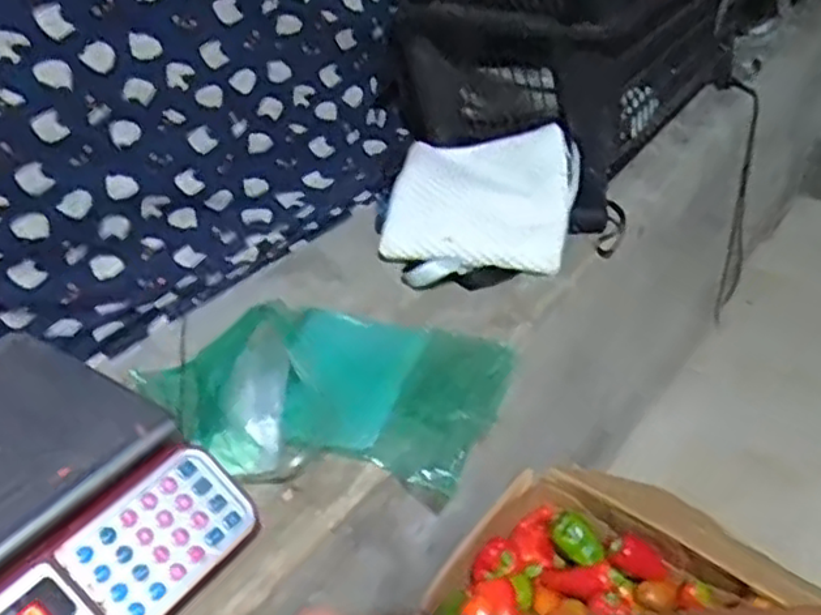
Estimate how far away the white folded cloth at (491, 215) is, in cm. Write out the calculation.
Edge pixels: (386, 206), (572, 206)
Real span ≈ 23.6 cm
Apparent span = 572 - 386 = 186 px
Focal length ≈ 810 px
Depth = focal length · real span / apparent span = 810 · 23.6 / 186 = 102.8 cm
